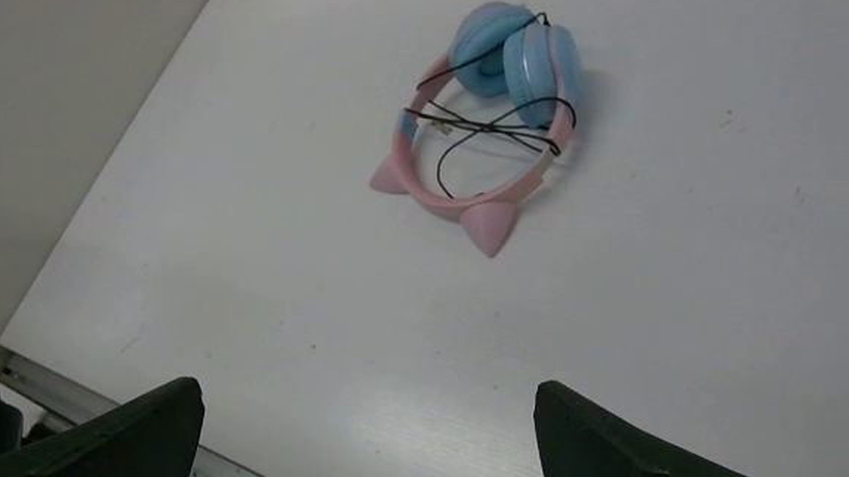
**Question:** Before grasping the headphones at 523,70, should you move the gripper right?
a. No
b. Yes
**Answer:** b.

**Question:** how far ahead of the gripper tips is the headphones at 523,70 along its axis
a. 344.3 cm
b. 166.9 cm
c. 80.9 cm
d. 39.2 cm
**Answer:** d.

